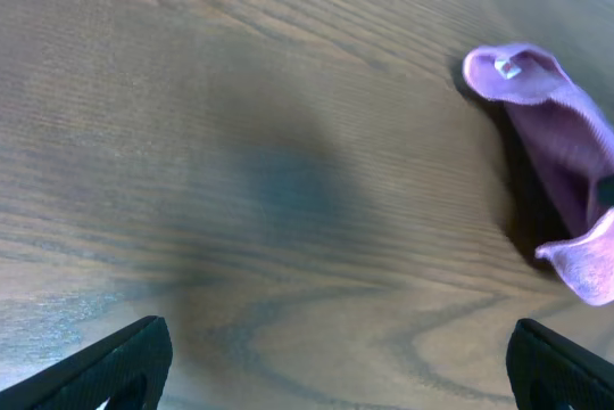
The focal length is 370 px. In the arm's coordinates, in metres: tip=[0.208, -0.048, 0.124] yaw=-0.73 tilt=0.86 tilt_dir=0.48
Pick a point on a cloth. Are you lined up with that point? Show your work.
Cloth: at (595, 261)
Going straight down, the gripper lands at: (246, 334)
Gap right in the picture: about 0.234 m
Gap up in the picture: about 0.049 m
Picture right, in the arm's axes = (cos(yaw), sin(yaw)) = (cos(-0.73), sin(-0.73)) = (0.745, -0.667)
Picture up, in the arm's axes = (-sin(yaw), cos(yaw)) = (0.667, 0.745)
Move = gap right * picture right + gap up * picture up = 0.234 * (0.745, -0.667) + 0.049 * (0.667, 0.745) = (0.207, -0.120) m
Goal = tip + move = (0.208, -0.048) + (0.207, -0.120) = (0.415, -0.168) m
Distance to move = sqrt(0.207^2 + (-0.120)^2) = 0.239 m
Lined up (within 0.02 m)? 0.239 >= 0.02, so no
